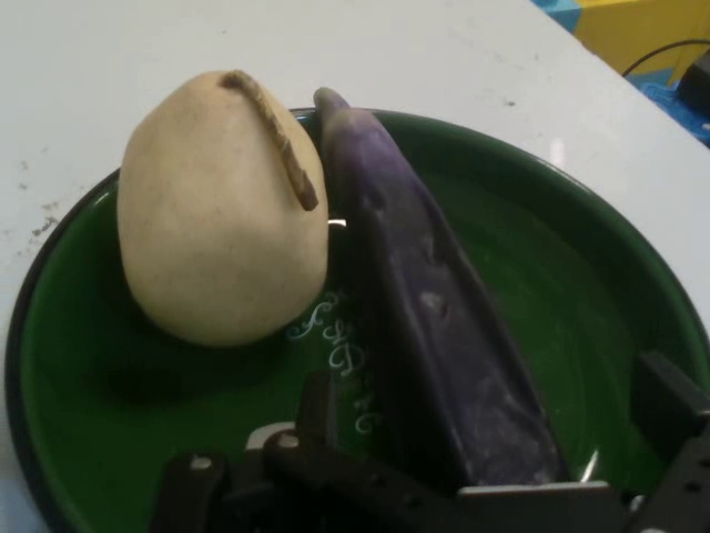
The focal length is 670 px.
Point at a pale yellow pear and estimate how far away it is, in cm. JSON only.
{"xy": [223, 211], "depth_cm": 18.6}
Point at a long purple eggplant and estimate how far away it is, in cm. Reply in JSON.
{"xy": [444, 311], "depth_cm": 21.2}
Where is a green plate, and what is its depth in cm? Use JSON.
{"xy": [577, 255], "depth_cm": 26.8}
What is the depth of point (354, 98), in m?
0.361
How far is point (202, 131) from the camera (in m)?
0.188
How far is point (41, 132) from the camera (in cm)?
31.1
